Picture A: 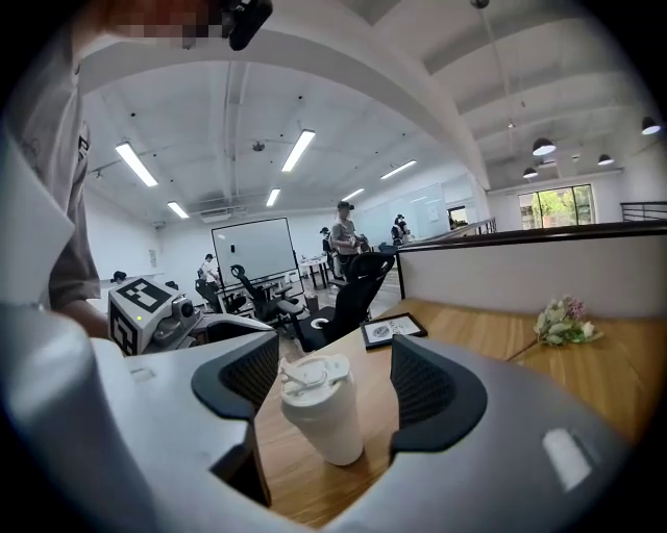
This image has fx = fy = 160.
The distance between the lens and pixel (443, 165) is 4.00m.
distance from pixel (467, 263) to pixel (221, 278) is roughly 2.71m
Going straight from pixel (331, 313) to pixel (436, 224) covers 4.91m.
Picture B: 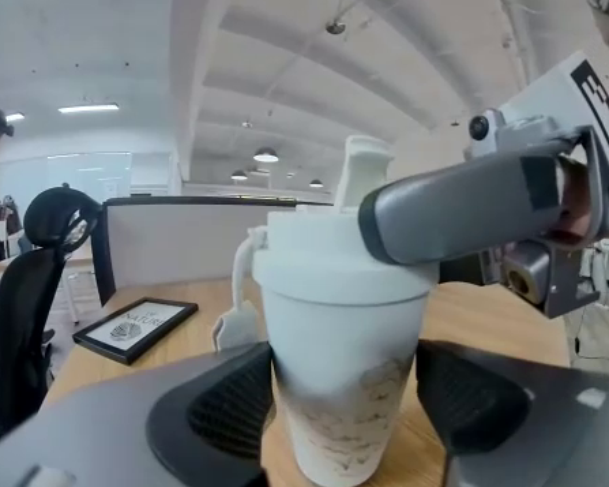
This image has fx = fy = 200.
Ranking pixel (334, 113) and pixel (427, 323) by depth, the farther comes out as pixel (334, 113).
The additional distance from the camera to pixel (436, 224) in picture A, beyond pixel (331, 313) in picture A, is 3.11m.
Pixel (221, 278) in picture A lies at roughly 2.07m from the camera.
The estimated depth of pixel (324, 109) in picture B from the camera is 4.70m.
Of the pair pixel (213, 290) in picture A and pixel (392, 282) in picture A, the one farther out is pixel (392, 282) in picture A.
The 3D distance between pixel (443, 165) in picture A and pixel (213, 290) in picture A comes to 7.02m.
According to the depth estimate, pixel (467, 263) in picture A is 0.49m from the camera.
